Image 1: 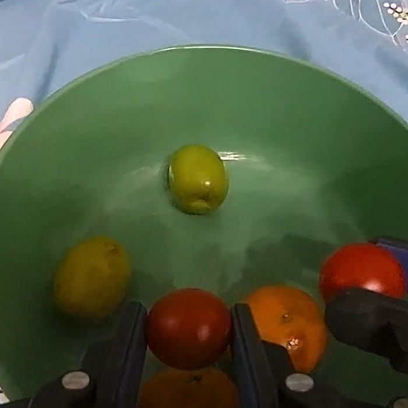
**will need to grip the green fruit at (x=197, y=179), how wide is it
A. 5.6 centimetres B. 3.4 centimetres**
B

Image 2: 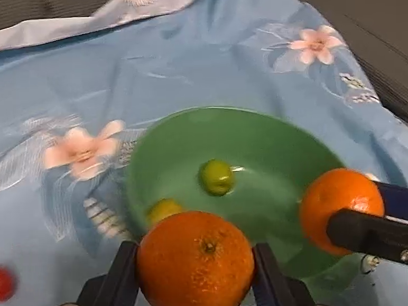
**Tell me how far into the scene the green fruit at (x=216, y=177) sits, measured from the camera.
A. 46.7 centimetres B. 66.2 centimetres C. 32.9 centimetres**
C

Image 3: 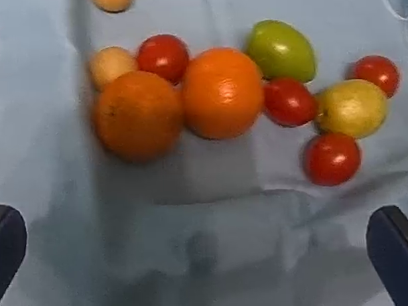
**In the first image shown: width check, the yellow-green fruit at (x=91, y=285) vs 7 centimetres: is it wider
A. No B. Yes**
A

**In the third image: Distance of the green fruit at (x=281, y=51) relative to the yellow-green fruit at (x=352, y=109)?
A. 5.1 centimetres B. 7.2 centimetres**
A

